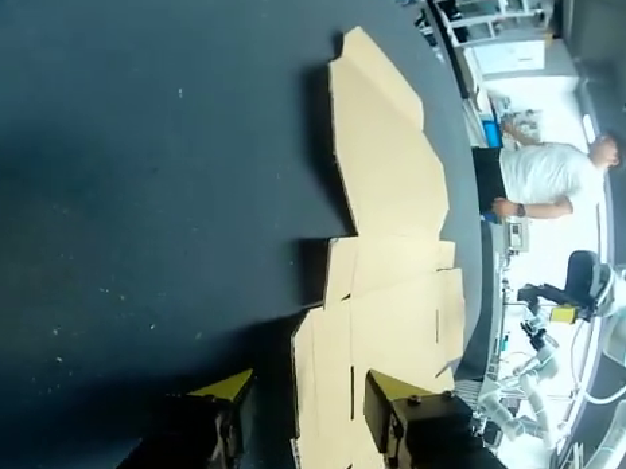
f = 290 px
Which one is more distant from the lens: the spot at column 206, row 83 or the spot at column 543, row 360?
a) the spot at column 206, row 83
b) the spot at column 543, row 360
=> b
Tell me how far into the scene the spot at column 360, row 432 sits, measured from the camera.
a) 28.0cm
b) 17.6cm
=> b
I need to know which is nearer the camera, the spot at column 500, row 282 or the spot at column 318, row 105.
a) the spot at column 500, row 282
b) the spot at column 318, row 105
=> b
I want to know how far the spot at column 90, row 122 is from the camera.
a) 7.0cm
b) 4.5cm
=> a
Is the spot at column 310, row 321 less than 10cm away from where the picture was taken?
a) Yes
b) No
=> b
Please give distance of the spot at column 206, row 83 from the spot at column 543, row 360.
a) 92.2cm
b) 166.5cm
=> b
